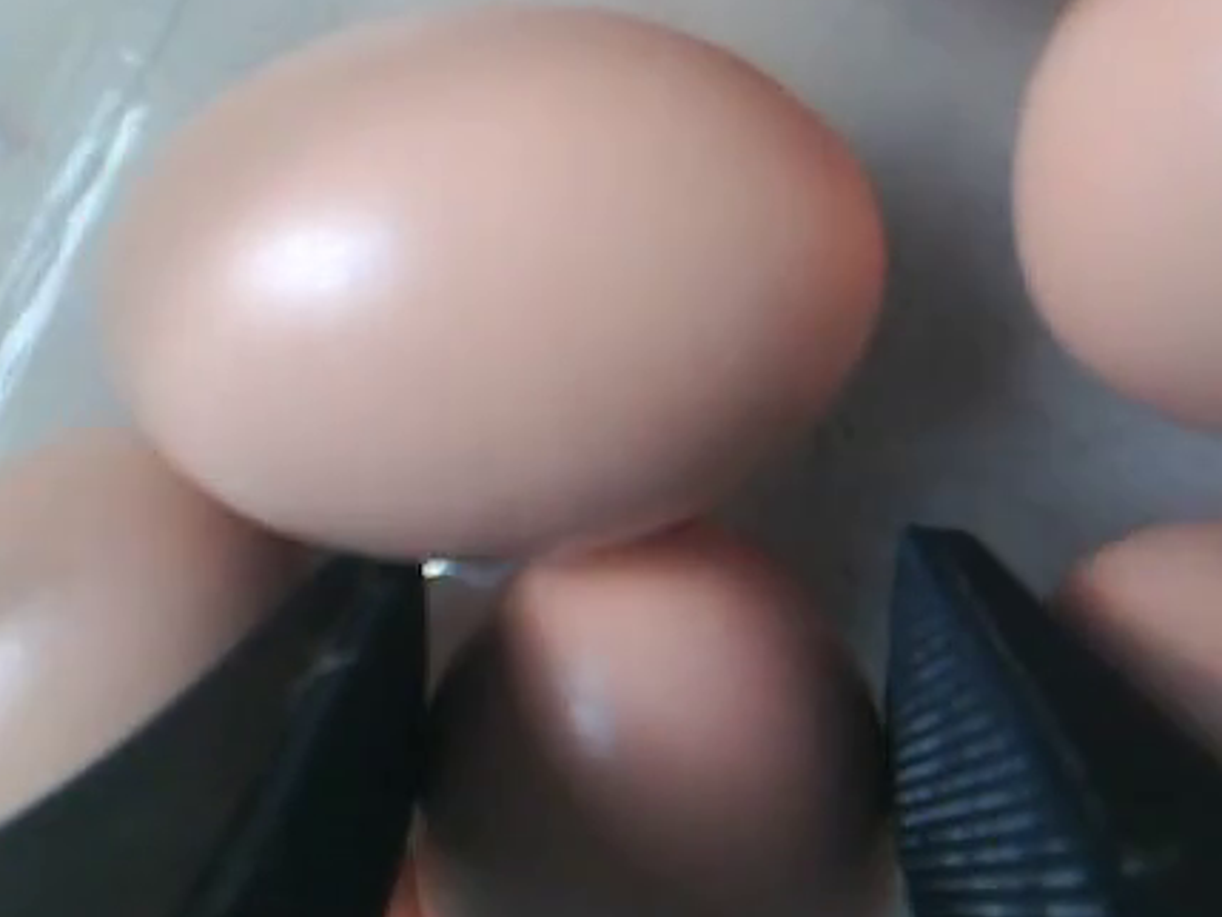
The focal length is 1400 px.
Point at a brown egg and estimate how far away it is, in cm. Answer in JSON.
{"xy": [491, 283], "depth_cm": 8.5}
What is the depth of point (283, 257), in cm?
8.7
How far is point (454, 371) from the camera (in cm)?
8.6
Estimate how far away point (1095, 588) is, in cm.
11.0
